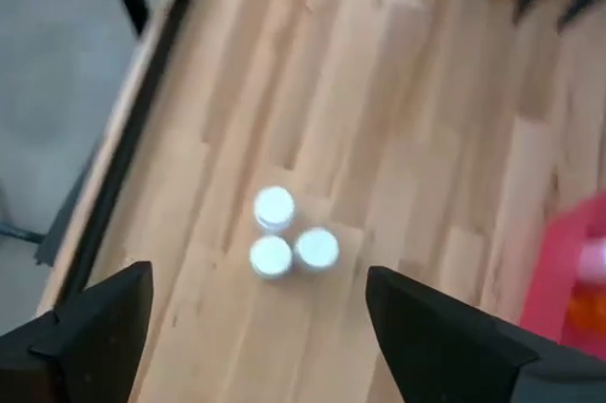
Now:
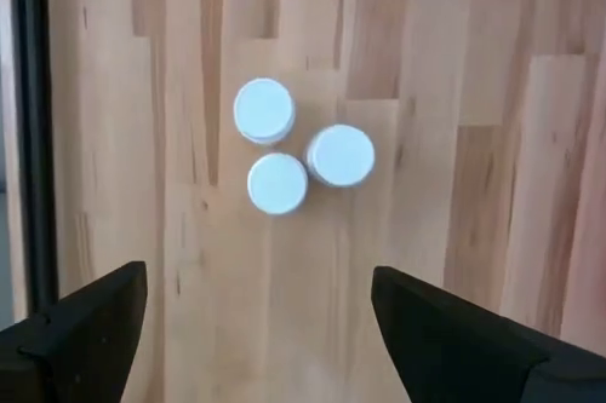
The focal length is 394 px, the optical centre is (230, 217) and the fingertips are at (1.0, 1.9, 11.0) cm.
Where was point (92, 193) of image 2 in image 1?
[136, 234]
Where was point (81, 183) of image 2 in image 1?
[130, 225]
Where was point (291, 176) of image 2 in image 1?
[283, 250]
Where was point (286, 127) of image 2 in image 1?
[287, 222]
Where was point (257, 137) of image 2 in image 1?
[266, 221]
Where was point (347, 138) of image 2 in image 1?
[324, 237]
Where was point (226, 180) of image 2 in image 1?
[233, 251]
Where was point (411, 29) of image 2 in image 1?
[378, 189]
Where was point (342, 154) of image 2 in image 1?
[319, 246]
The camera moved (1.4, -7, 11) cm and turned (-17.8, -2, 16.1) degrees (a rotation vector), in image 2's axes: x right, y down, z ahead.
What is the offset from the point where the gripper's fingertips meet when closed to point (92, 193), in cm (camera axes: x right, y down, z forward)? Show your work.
Same point in image 1: (136, 234)
Lens distortion: small
Corrected for the turn = (136, 234) rotated by (17.8, 2, -16.1) degrees = (139, 136)
Parallax in y = 136 - 193 = -57 px
Pixels from centre = 136 - 217 = -81 px
Depth = (focal length · move down - pixels from centre · move ahead) / parallax = (394 · (-7) - (-81) · 11) / (-57) = (-2758 - (-891)) / (-57) = -1867 / (-57) = 32.8 cm
Right of the camera ≈ -11.6 cm
Down from the camera ≈ -2.1 cm
From the fingertips = (right, down, depth) - fingertips = (-11.6, -2.1, 32.8) - (1.0, 1.9, 11.0) = (-12.6, -4.0, 21.8) cm
Between the fingers? no
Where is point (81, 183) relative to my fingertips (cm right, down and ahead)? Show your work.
Same point in image 1: (130, 225)
Lens distortion: small
Corrected for the turn = (130, 225) rotated by (17.8, 2, -16.1) degrees = (130, 128)
Parallax in y = 128 - 183 = -55 px
Pixels from centre = 128 - 217 = -89 px
Depth = (focal length · move down - pixels from centre · move ahead) / parallax = (394 · (-7) - (-89) · 11) / (-55) = (-2758 - (-979)) / (-55) = -1779 / (-55) = 32.3 cm
Right of the camera = (x - centre x) · depth / focal length = (81 - 230) · 32.3 / 394 = -12.2 cm
Down from the camera = (y - centre y) · depth / focal length = (183 - 217) · 32.3 / 394 = -2.8 cm
From the fingertips = (right, down, depth) - fingertips = (-12.2, -2.8, 32.3) - (1.0, 1.9, 11.0) = (-13.2, -4.7, 21.3) cm
Between the fingers? no
